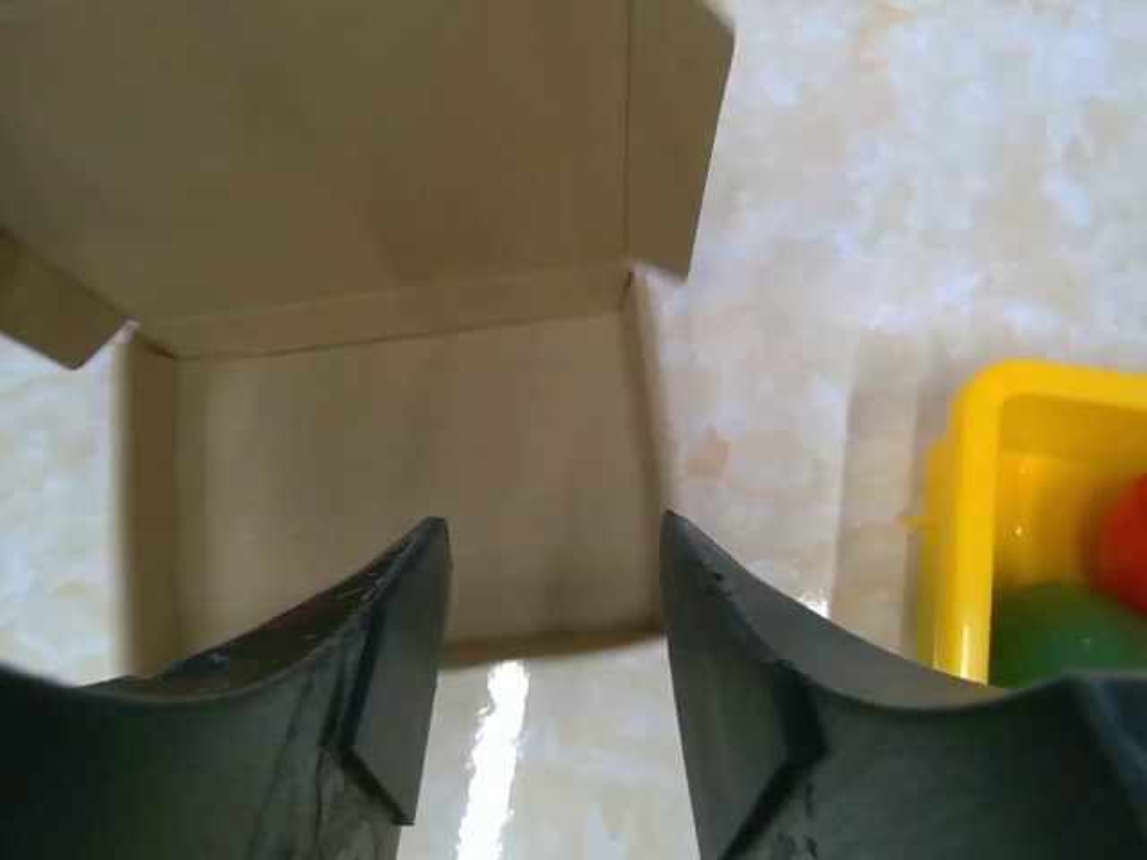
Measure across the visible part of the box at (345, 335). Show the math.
Actual size ~ 21.6 cm
Opposite edges: (13, 335), (640, 335)
Size in the image = 640 - 13 = 627 px
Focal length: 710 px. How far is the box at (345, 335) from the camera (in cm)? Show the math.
Depth = focal length * actual size / size in the image = 710 * 21.6 / 627 = 24.5 cm
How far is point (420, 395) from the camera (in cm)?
29.1
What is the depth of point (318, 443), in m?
0.290
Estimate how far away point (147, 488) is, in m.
0.267
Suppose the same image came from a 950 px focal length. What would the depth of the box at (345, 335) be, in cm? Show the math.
Depth = focal length * actual size / size in the image = 950 * 21.6 / 627 = 32.7 cm
